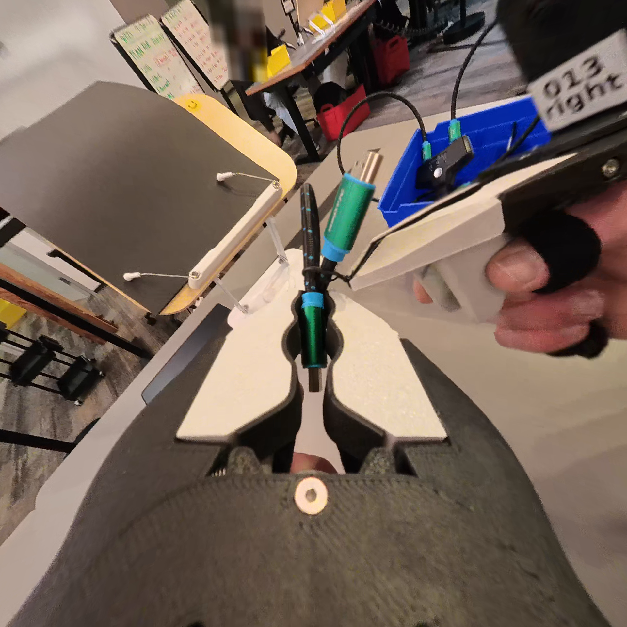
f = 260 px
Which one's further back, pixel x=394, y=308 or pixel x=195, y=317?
pixel x=195, y=317
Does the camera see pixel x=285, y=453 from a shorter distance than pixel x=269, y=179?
yep
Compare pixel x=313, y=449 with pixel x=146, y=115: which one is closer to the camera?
pixel x=313, y=449
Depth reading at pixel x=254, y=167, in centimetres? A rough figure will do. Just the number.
43
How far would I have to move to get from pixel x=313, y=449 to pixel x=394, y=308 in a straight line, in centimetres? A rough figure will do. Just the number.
23
